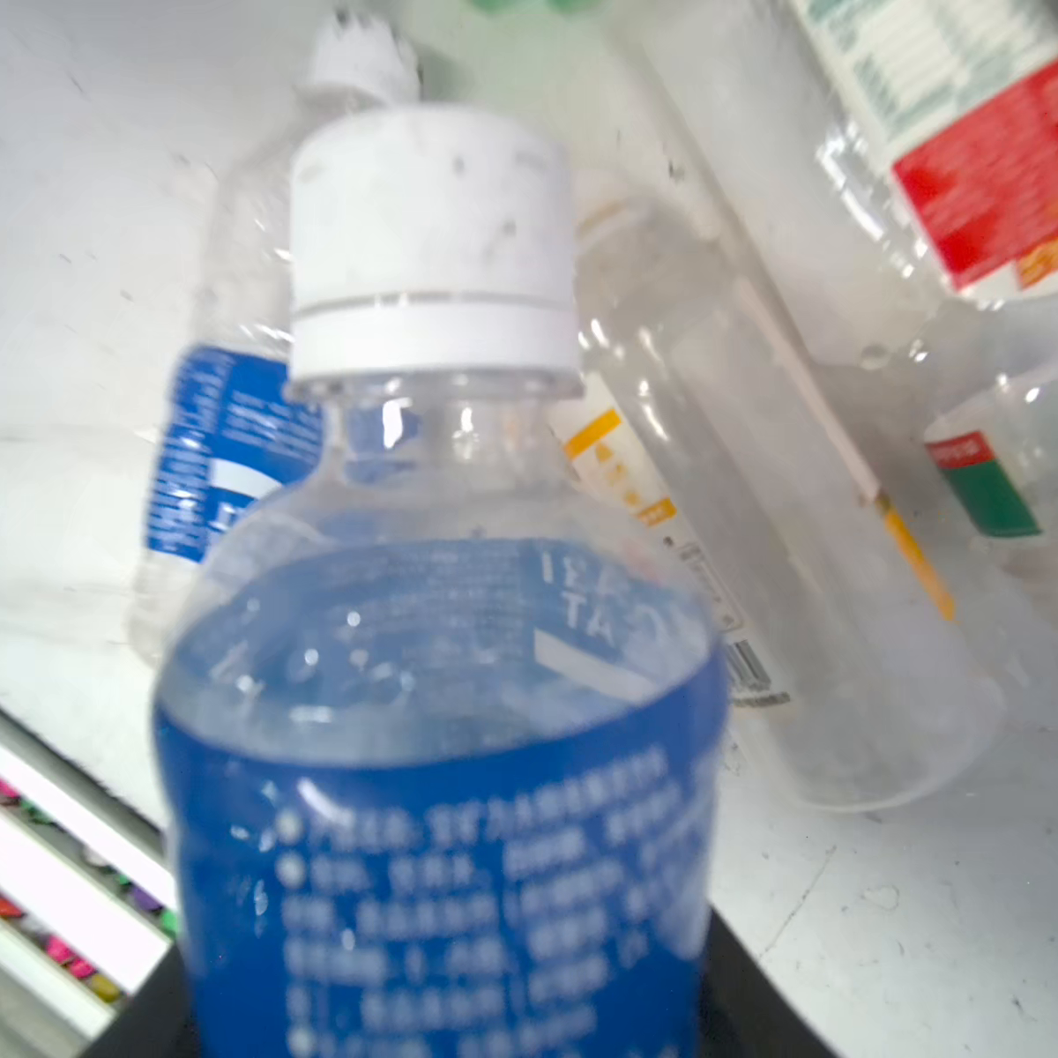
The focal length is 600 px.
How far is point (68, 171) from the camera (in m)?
0.203
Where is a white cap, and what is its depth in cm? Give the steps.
Pixel: (361, 56)
Edges: (313, 48), (418, 64)
Size in pixels = √((418 - 313)² + (64 - 48)²) = 106 px
Real size ≈ 2.7 cm
Depth = focal length × real size / size in pixels = 600 × 2.7 / 106 = 15.3 cm
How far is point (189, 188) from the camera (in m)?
0.199
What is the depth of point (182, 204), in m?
0.199
